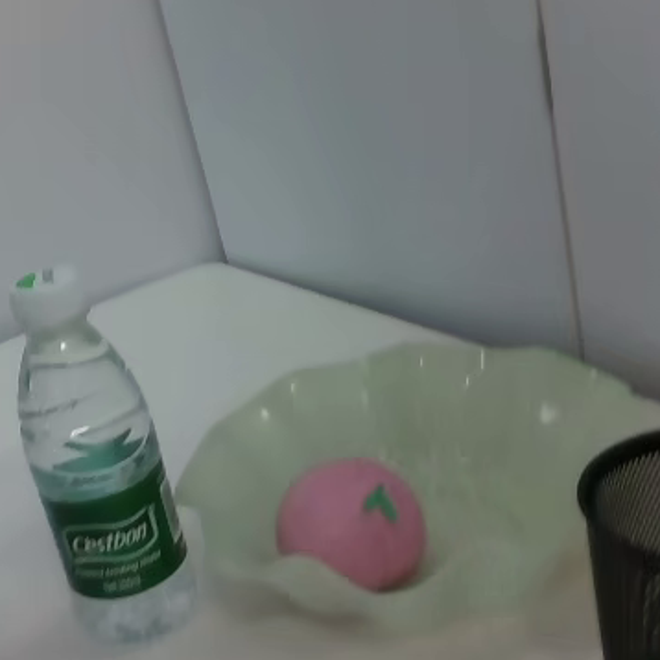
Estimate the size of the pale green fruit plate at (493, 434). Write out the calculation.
Real size ~ 19.8 cm
Edges: (206, 537), (622, 438)
Size in the image = sqrt((622 - 206)**2 + (537 - 438)**2) = 428 px
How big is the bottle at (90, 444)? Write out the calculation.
Real size ~ 17.8 cm
Edges: (36, 273), (152, 637)
Size in the image = sqrt((152 - 36)**2 + (637 - 273)**2) = 382 px
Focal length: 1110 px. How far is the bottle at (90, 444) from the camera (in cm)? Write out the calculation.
Distance from the camera = focal length * real size / size in the image = 1110 * 17.8 / 382 = 51.7 cm
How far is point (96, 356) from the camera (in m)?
0.489
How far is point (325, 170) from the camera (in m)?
0.843
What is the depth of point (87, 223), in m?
0.982
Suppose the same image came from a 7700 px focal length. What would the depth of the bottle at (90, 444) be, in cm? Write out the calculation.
Distance from the camera = focal length * real size / size in the image = 7700 * 17.8 / 382 = 358.8 cm
